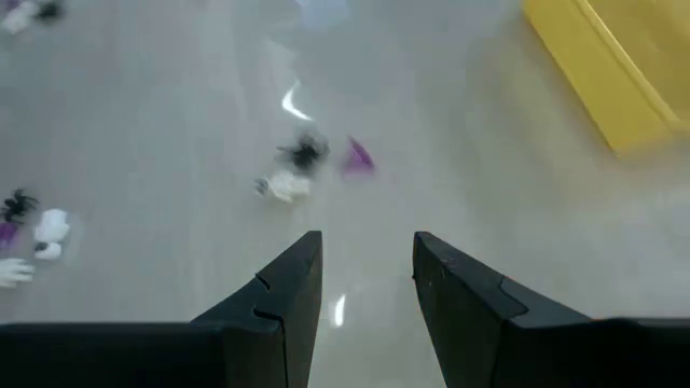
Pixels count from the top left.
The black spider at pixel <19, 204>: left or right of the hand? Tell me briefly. Left, I think.
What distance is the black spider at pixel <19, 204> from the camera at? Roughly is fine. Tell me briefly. Looks like 261 mm.
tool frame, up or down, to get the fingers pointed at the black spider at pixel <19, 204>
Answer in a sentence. You'd move down.
